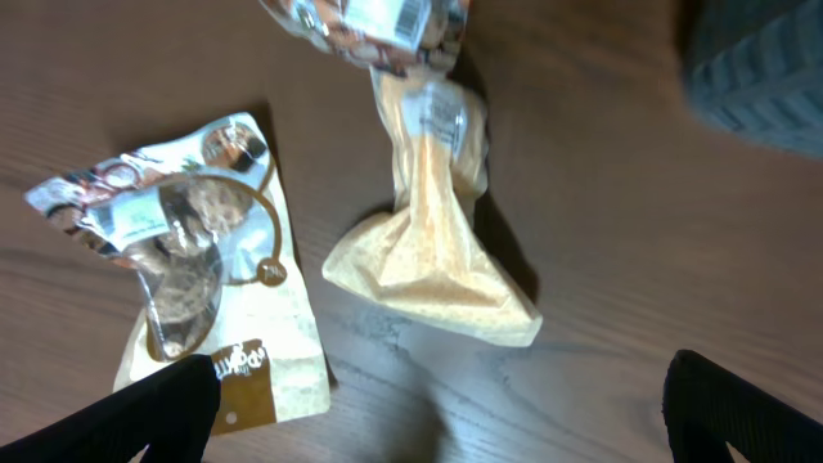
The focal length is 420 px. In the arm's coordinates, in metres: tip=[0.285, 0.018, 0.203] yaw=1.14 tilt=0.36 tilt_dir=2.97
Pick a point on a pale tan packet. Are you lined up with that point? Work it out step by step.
Pale tan packet: at (409, 261)
Where the gripper would land: (439, 256)
Error right in the image: about -0.020 m
Error up in the image: about -0.005 m
Image right, in the arm's axes = (cos(yaw), sin(yaw)) = (cos(1.14), sin(1.14)) = (0.418, 0.909)
Image up, in the arm's axes = (-sin(yaw), cos(yaw)) = (-0.909, 0.418)
Move = error right * image right + error up * image up = -0.020 * (0.418, 0.909) + (-0.005) * (-0.909, 0.418) = (-0.004, -0.020) m
Target = tip + move = (0.285, 0.018) + (-0.004, -0.020) = (0.281, -0.002) m
Distance to move = sqrt((-0.004)^2 + (-0.020)^2) = 0.02040 m
Lined up (within 0.02 m)? 0.02040 >= 0.02, so no
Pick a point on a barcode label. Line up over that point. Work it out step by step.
Barcode label: at (390, 19)
Where the gripper would land: (439, 256)
Error right in the image: about -0.034 m
Error up in the image: about 0.147 m
Image right, in the arm's axes = (cos(yaw), sin(yaw)) = (cos(1.14), sin(1.14)) = (0.418, 0.909)
Image up, in the arm's axes = (-sin(yaw), cos(yaw)) = (-0.909, 0.418)
Move = error right * image right + error up * image up = -0.034 * (0.418, 0.909) + 0.147 * (-0.909, 0.418) = (-0.148, 0.031) m
Target = tip + move = (0.285, 0.018) + (-0.148, 0.031) = (0.137, 0.049) m
Distance to move = sqrt((-0.148)^2 + 0.031^2) = 0.151 m
Lined up already (within 0.02 m)? 0.151 >= 0.02, so no
